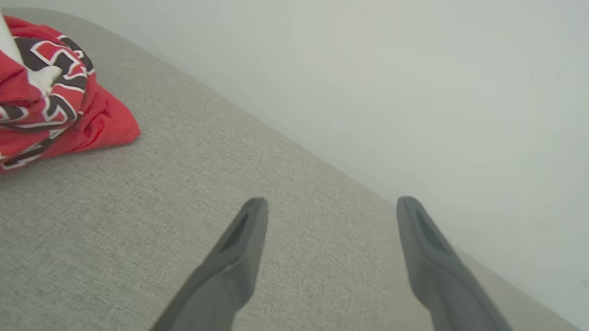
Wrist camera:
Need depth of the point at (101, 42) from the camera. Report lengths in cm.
43.1 cm
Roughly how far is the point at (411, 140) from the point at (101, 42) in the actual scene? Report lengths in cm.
50.5 cm
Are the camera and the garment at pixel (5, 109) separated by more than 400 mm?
no
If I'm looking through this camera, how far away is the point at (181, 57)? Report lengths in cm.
66.1 cm
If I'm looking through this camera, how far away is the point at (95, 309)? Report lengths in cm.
19.4 cm
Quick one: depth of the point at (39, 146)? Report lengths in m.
0.240 m
